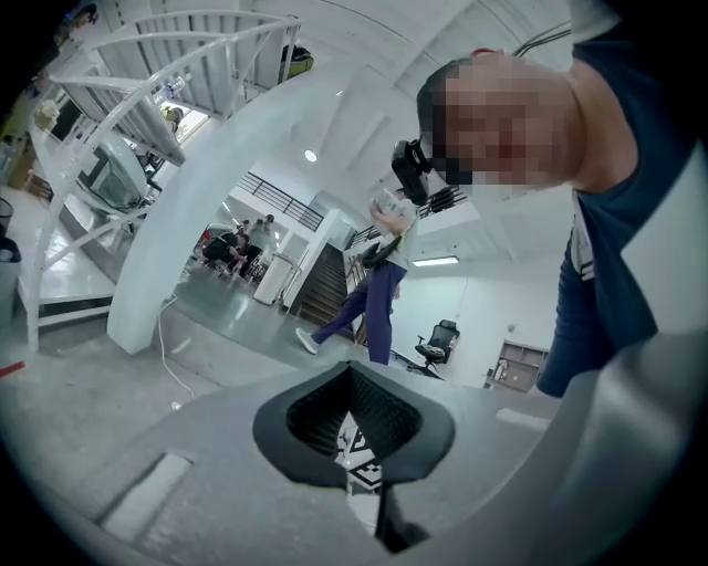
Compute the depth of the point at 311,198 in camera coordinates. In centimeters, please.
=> 641.0 centimeters
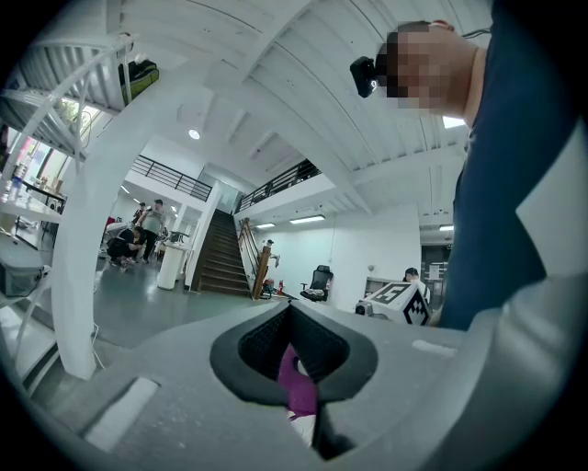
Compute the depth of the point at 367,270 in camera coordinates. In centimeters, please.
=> 255.3 centimeters
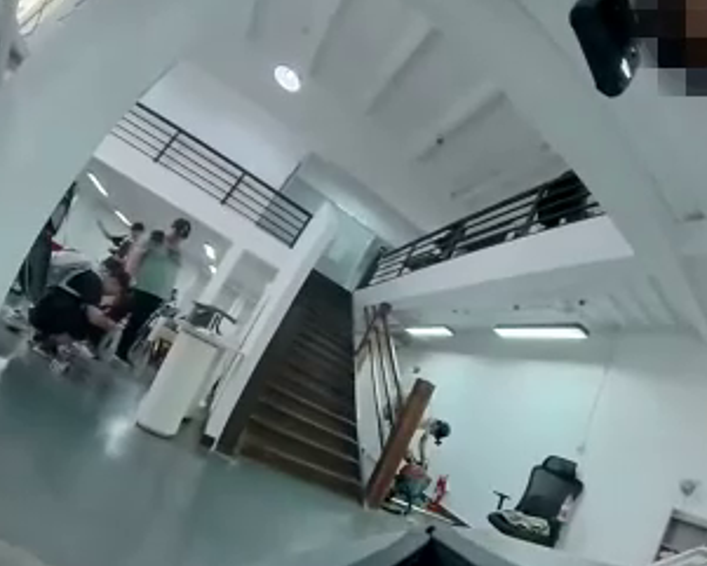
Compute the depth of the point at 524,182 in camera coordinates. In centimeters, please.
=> 551.6 centimeters
